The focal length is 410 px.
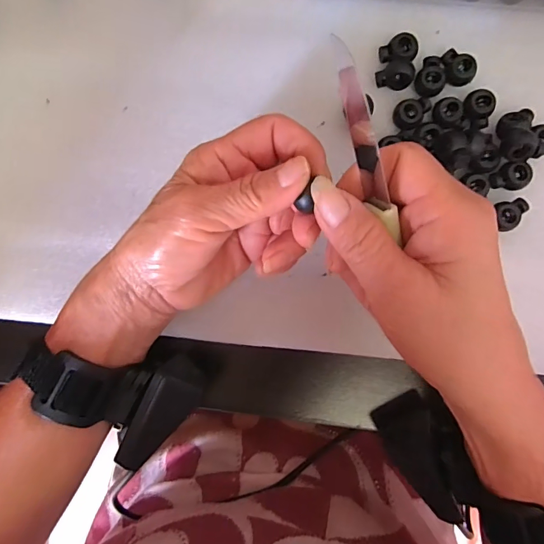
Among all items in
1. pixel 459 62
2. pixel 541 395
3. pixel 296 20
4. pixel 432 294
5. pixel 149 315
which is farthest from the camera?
pixel 296 20

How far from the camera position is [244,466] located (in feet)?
1.219

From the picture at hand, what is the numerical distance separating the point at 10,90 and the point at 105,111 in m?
0.088

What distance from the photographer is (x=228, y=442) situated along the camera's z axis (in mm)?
396

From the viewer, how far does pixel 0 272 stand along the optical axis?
1.039 feet

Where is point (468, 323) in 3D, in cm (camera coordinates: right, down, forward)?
(8.3, 2.2, 17.4)

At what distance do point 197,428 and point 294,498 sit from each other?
15.9 cm

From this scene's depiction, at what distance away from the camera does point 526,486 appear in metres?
0.201

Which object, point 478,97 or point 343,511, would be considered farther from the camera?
point 343,511

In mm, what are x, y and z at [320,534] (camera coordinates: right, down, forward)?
(32, 176, 273)

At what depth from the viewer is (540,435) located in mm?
189

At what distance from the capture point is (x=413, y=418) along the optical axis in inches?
10.73

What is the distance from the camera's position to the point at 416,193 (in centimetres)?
18.6

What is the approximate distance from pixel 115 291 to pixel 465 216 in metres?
0.181

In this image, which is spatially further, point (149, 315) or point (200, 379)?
point (200, 379)

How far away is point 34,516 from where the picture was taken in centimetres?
24.0

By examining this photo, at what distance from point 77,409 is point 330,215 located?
0.179 metres

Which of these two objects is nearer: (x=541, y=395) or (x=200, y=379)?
(x=541, y=395)

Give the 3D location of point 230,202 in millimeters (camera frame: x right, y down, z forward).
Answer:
(-21, -34, 200)

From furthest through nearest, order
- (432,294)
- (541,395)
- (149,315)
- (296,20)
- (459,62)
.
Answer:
(296,20)
(459,62)
(149,315)
(541,395)
(432,294)

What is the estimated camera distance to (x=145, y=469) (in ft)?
1.344

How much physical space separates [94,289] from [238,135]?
4.63 inches

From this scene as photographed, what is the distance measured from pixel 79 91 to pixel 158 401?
0.780ft
